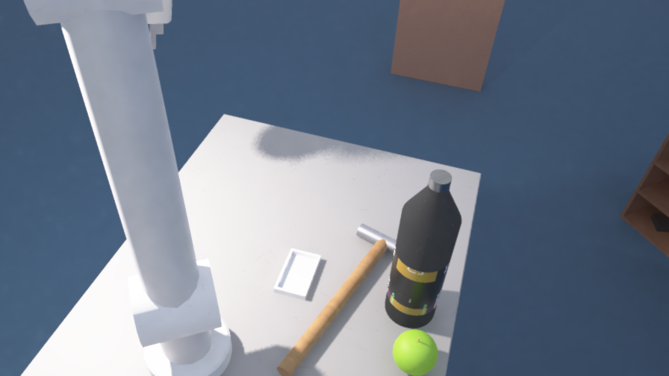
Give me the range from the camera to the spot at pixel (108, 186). 2.140 m.
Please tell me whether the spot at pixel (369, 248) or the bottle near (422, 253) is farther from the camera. The spot at pixel (369, 248).
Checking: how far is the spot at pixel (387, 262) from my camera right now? 1.040 m.
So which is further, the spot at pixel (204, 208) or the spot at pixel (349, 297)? The spot at pixel (204, 208).
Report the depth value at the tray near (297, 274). 1.007 m.
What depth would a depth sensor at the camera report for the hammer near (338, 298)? 0.946 m.
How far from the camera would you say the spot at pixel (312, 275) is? 0.995 m.
